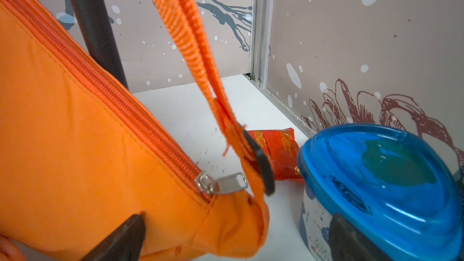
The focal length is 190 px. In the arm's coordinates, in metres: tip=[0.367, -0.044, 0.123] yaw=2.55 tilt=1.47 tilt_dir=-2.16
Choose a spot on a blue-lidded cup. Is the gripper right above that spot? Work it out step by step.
Blue-lidded cup: at (377, 177)
Spot straight below the gripper: (236, 223)
Error right in the image ≈ 0.107 m
Error up in the image ≈ 0.045 m
Image right, in the arm's axes = (cos(yaw), sin(yaw)) = (cos(2.55), sin(2.55)) = (-0.830, 0.558)
Image up, in the arm's axes = (-sin(yaw), cos(yaw)) = (-0.558, -0.830)
Move = error right × image right + error up × image up = 0.107 × (-0.830, 0.558) + 0.045 × (-0.558, -0.830) = (-0.114, 0.022) m
Target = tip + move = (0.367, -0.044) + (-0.114, 0.022) = (0.253, -0.022) m
Length of the move = √((-0.114)² + 0.022²) = 0.116 m
Lined up (within 0.02 m)? 0.116 ≥ 0.02, so no
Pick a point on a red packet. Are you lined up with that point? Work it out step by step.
Red packet: at (277, 142)
Spot straight below the gripper: (236, 223)
Error right in the image ≈ 0.057 m
Error up in the image ≈ 0.156 m
Image right, in the arm's axes = (cos(yaw), sin(yaw)) = (cos(2.55), sin(2.55)) = (-0.830, 0.558)
Image up, in the arm's axes = (-sin(yaw), cos(yaw)) = (-0.558, -0.830)
Move = error right × image right + error up × image up = 0.057 × (-0.830, 0.558) + 0.156 × (-0.558, -0.830) = (-0.134, -0.098) m
Target = tip + move = (0.367, -0.044) + (-0.134, -0.098) = (0.233, -0.142) m
Length of the move = √((-0.134)² + (-0.098)²) = 0.166 m
Lined up (within 0.02 m)? 0.166 ≥ 0.02, so no
